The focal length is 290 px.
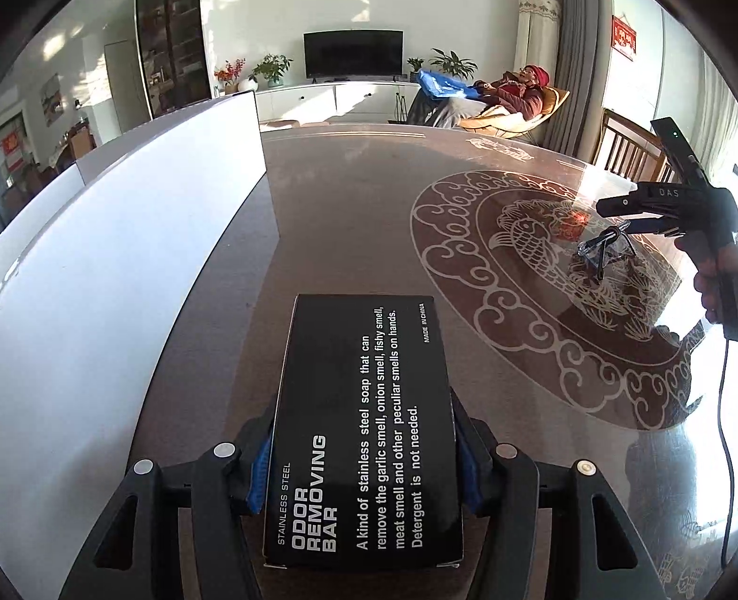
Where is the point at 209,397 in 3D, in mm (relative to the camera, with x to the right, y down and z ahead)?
(-90, 54, 142)

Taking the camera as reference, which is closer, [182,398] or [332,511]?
[332,511]

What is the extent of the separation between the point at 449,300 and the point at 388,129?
425 mm

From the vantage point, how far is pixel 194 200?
0.182 metres

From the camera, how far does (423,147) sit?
40.5cm

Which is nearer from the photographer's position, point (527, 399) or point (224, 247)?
point (527, 399)

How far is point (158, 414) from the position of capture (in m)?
0.131

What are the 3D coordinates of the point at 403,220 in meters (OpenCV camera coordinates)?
(0.031, -0.071, 0.254)

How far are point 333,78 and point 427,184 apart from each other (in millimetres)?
2833

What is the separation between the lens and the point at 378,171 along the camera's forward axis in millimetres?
330

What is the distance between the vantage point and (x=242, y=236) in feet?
0.790

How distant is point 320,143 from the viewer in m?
0.414

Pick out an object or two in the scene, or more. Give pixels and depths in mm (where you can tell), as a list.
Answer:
- white container [133,239]
- chair [551,103]: 1340 mm
- black box [365,419]: 90 mm

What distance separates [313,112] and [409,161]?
257.9 cm

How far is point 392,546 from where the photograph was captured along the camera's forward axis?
0.059 metres

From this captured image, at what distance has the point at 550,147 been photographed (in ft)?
6.897

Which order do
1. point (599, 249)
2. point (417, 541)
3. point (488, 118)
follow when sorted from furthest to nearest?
point (488, 118) → point (599, 249) → point (417, 541)

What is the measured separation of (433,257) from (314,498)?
0.187m
